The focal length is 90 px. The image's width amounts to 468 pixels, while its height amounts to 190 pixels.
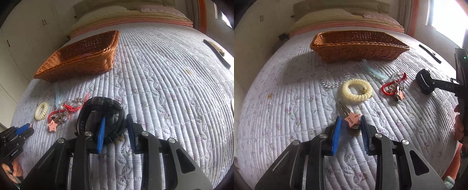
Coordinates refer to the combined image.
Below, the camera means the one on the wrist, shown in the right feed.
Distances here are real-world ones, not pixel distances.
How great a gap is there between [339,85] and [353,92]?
32mm

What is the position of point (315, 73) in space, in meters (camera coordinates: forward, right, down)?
(0.200, -0.086, -0.056)

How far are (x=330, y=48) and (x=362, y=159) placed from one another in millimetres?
206

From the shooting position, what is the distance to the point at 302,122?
123 millimetres

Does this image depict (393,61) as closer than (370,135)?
No

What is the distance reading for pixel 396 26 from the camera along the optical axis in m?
0.99

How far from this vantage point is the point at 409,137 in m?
0.11

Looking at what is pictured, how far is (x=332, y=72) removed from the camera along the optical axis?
0.668 feet

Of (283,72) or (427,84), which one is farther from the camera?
(283,72)

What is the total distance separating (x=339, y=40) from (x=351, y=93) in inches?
9.99

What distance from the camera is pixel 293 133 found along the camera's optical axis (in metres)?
0.11

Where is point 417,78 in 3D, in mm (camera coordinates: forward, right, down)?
(182, 171, -47)

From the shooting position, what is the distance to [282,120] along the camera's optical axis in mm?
120

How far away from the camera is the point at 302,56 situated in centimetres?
26.6

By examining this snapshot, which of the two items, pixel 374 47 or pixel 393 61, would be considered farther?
pixel 393 61

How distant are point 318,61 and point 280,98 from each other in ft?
0.50

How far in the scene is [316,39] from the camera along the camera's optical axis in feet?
0.68

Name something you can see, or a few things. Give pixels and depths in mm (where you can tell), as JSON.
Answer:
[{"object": "clear bead chain", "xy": [335, 79]}, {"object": "pink star hair clip", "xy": [352, 119], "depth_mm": 118}, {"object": "quilted bedspread", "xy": [292, 102], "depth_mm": 145}, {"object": "cream spiral bracelet", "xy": [357, 90]}, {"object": "red coil cord", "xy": [389, 86]}, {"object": "wicker basket", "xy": [358, 48], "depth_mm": 187}]
